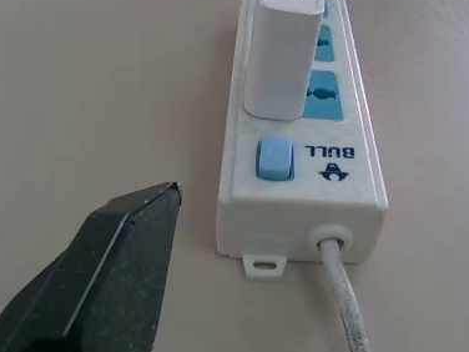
With respect to the image's vertical axis, is the white charger displaced down or up from the blue switch? Up.
Does the blue switch span less than 2.6 cm in width? Yes.
